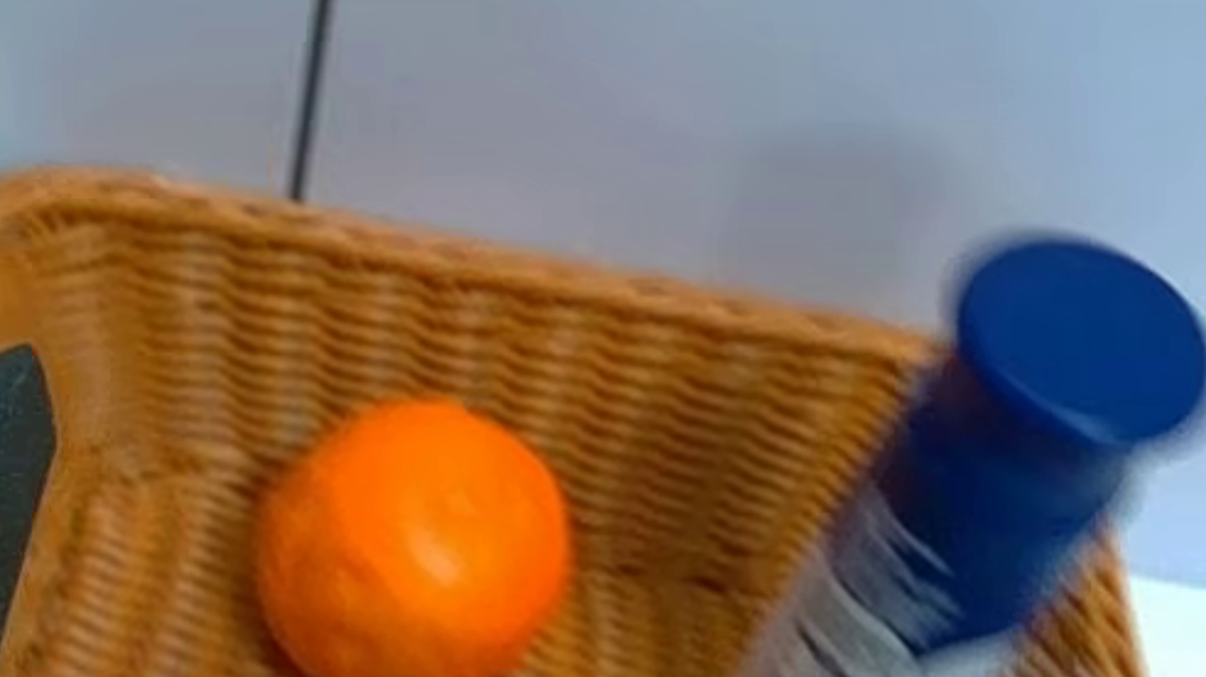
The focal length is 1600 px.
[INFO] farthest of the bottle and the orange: the orange
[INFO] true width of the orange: 7.7cm
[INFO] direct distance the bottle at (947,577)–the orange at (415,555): 11.7cm
